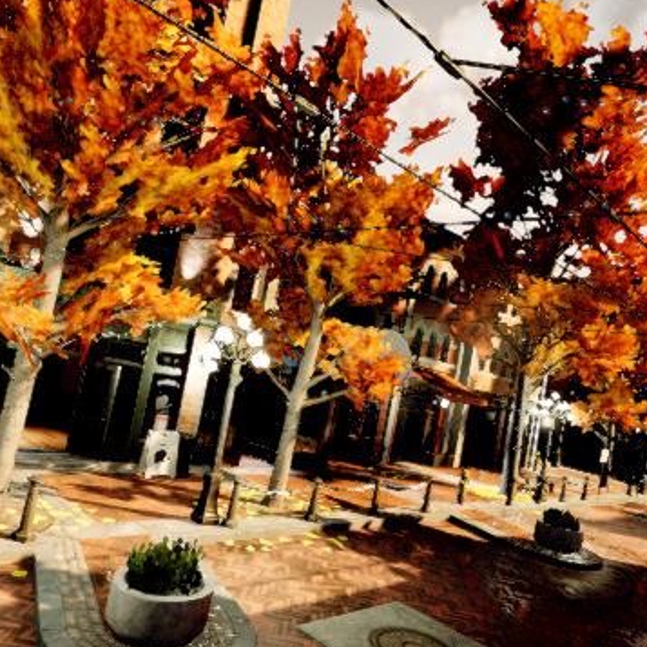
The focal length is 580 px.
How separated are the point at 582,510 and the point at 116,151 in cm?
1898

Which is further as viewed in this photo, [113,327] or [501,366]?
[501,366]

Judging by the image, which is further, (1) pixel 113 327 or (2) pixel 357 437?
(2) pixel 357 437

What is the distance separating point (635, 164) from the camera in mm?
17047

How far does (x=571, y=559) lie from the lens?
1218 centimetres

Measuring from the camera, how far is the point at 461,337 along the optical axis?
67.4 ft

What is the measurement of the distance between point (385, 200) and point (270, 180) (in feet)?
7.65

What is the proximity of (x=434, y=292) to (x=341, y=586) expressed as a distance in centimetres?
1616

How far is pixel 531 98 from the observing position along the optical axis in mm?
18615

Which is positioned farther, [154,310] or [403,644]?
[154,310]

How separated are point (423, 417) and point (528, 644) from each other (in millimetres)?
16285

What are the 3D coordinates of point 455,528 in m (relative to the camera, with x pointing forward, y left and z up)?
(13.77, -3.19, -4.93)

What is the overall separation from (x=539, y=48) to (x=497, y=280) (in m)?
7.31

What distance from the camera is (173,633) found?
5571mm

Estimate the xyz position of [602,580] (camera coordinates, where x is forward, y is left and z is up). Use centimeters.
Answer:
(1149, -564, -520)

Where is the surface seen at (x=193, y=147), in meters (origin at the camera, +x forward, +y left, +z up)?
(14.07, 3.11, 4.20)

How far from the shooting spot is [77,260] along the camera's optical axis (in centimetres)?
976

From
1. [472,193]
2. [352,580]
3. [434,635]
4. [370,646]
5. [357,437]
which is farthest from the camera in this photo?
[472,193]

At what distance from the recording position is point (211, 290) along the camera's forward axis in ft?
47.5

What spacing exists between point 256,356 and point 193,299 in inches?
55.4

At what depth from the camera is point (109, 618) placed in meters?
5.71

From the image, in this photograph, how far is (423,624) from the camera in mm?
7724

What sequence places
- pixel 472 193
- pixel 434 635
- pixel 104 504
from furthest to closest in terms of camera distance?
pixel 472 193 → pixel 104 504 → pixel 434 635
